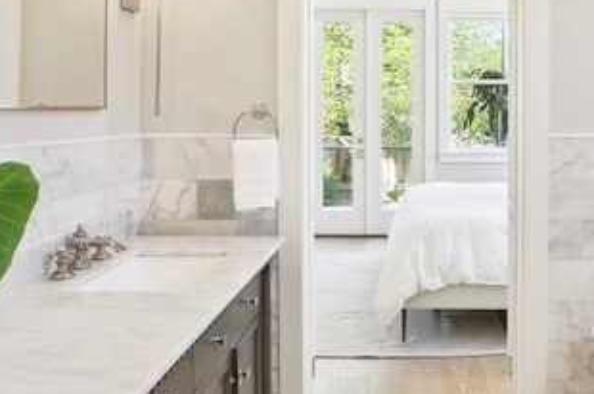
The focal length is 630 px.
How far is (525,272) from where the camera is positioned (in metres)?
2.29

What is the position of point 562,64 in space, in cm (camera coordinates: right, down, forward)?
(98, -49, 220)

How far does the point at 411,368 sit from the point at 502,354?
1.65 feet

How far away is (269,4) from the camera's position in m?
2.35

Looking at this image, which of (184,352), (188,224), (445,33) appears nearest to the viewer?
(184,352)

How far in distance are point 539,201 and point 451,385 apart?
111 centimetres

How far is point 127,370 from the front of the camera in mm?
1182

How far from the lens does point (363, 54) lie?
608 cm

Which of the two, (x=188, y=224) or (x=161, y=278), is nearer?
(x=161, y=278)

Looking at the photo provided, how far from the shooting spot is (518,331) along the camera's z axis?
2.34 metres

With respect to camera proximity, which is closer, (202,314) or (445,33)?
(202,314)

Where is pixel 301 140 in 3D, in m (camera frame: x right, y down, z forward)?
(0.03, -0.21, 2.37)

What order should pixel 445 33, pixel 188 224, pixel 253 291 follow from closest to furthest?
pixel 253 291 < pixel 188 224 < pixel 445 33

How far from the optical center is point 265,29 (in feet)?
7.77

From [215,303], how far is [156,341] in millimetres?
275

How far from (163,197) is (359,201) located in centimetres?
398

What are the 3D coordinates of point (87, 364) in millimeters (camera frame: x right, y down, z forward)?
(-352, 285, 1218)

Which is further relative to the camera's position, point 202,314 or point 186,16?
point 186,16

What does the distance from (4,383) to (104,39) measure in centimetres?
132

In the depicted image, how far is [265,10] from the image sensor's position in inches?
92.9

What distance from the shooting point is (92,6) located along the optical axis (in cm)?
210

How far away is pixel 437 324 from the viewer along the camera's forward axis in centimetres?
372

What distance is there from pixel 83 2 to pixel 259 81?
642 mm
